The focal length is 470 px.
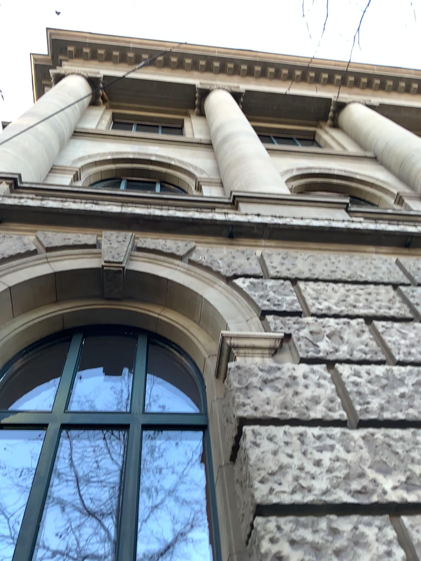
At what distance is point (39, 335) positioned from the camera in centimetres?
374

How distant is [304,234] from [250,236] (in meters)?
0.56

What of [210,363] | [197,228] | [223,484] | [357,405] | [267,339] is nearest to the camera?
[223,484]

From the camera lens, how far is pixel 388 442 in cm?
255

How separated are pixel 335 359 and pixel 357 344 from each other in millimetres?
279

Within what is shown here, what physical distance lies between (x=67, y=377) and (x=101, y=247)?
117cm

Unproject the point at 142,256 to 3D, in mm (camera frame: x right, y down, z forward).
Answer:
(-593, -168, 4133)

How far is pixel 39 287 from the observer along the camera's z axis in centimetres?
374

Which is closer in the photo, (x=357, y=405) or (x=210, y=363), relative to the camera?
(x=357, y=405)

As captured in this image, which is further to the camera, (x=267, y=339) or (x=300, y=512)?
(x=267, y=339)

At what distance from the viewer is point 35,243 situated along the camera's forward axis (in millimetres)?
3941

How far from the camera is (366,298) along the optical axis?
383 centimetres

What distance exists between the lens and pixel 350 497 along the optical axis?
2.23 m

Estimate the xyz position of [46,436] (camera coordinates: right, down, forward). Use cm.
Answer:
(-107, 105, 304)

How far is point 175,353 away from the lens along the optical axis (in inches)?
158

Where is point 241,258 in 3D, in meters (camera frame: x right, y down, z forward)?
(0.29, -0.15, 4.22)

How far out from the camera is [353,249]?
14.9 ft

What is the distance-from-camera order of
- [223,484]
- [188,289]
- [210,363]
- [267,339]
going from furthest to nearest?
[188,289]
[210,363]
[267,339]
[223,484]

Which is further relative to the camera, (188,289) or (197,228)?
(197,228)

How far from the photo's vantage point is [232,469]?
7.99 ft

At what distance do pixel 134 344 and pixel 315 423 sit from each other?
1888 mm

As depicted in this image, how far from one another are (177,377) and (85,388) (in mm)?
969

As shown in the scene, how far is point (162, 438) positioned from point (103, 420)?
43 cm
